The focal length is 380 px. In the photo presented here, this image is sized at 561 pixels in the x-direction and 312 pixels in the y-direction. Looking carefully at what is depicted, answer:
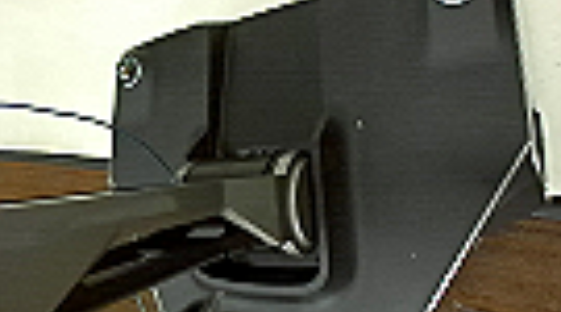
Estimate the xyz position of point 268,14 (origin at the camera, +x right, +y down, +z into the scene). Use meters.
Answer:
(-0.020, -0.230, 0.607)

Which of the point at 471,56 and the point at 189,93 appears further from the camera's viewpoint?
the point at 189,93

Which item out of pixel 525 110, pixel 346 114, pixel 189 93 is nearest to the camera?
pixel 525 110

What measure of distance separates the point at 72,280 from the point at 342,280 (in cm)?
30.3

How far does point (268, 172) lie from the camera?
1.361ft

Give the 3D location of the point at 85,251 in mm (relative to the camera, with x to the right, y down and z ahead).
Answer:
(-119, 58, 232)

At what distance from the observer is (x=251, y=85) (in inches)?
23.58

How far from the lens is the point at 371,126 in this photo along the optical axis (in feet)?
1.49

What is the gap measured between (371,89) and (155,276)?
31.7cm

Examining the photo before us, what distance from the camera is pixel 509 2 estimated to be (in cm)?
40.0

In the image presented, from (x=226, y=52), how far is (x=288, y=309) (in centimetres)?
41.2

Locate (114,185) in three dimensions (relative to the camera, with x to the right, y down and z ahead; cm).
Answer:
(-29.8, 5.2, 68.1)

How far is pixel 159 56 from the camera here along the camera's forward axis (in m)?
0.66

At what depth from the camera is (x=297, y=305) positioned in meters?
0.47

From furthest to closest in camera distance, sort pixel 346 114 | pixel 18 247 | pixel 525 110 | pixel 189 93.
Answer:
1. pixel 189 93
2. pixel 346 114
3. pixel 525 110
4. pixel 18 247

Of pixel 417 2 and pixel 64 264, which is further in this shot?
pixel 417 2

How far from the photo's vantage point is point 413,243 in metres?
0.42

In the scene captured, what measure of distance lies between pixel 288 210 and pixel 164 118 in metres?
0.33

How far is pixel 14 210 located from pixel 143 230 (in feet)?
0.27

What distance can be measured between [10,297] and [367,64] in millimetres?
410

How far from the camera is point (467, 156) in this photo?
0.41 meters

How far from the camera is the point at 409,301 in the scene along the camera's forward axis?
0.41 m
